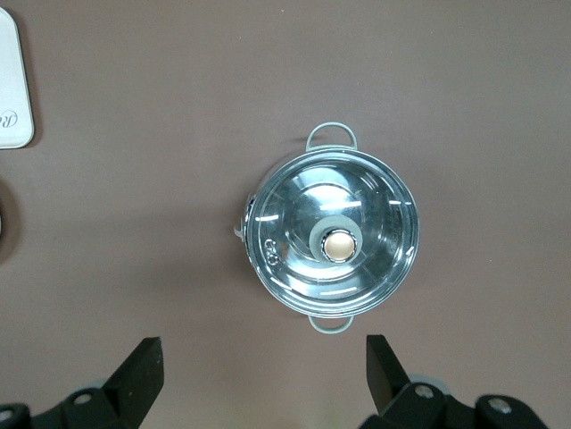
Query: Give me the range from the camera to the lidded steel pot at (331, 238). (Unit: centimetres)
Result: about 43.1 cm
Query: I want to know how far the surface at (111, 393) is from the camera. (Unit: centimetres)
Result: about 11.2 cm
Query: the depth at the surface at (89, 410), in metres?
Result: about 0.098 m
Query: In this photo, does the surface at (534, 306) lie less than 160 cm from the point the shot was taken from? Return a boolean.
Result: true
